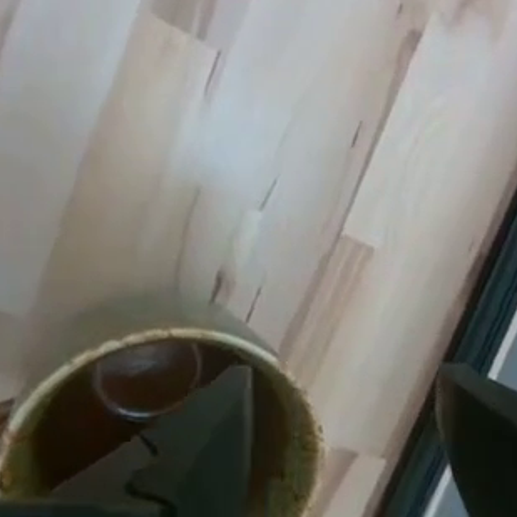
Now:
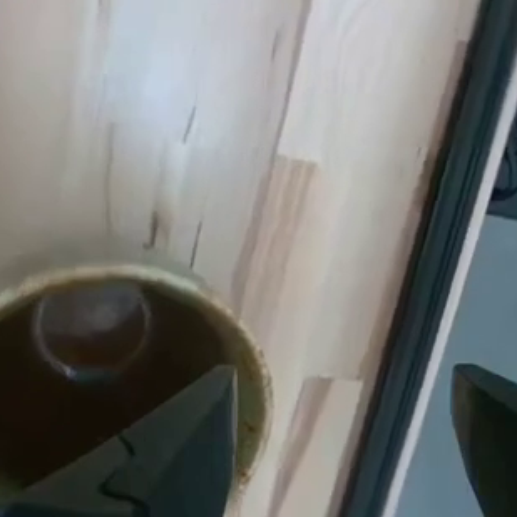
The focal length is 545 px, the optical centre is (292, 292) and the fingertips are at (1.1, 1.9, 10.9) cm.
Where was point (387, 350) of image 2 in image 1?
[414, 431]
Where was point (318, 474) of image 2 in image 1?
out of view
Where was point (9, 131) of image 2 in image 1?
[107, 181]
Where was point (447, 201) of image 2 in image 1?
[492, 301]
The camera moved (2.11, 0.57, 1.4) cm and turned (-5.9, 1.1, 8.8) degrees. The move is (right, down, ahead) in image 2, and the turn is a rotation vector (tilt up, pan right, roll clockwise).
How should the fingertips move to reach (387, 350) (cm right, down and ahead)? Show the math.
Match in image 1: (414, 431)
Lens distortion: small
With the camera's turn undone = (414, 431) rotated by (5.9, -1.1, -8.8) degrees = (416, 353)
Shift in x = 416 - 387 = 29 px
Pixels from centre = 416 - 292 = 124 px
Depth = (focal length · move right - pixels from centre · move ahead) / shift = (545 · 2.11 - 124 · 1.4) / 29 = (1149.95 - 173.6) / 29 = 976.35 / 29 = 33.7 cm
Right of the camera = (x - centre x) · depth / focal length = (387 - 292) · 33.7 / 545 = 5.9 cm
Down from the camera = (y - centre y) · depth / focal length = (350 - 292) · 33.7 / 545 = 3.6 cm
From the fingertips = (right, down, depth) - fingertips = (5.9, 3.6, 33.7) - (1.1, 1.9, 10.9) = (4.8, 1.7, 22.8) cm
Between the fingers? no
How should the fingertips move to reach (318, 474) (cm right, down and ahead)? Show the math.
Match in image 1: out of view, so can't triangulate
Estimated depth ≈ 33.7 cm
Right of the camera = (x - centre x) · depth / focal length = (318 - 292) · 33.7 / 545 = 1.6 cm
Down from the camera = (y - centre y) · depth / focal length = (474 - 292) · 33.7 / 545 = 11.3 cm
From the fingertips = (right, down, depth) - fingertips = (1.6, 11.3, 33.7) - (1.1, 1.9, 10.9) = (0.5, 9.4, 22.8) cm
Between the fingers? no
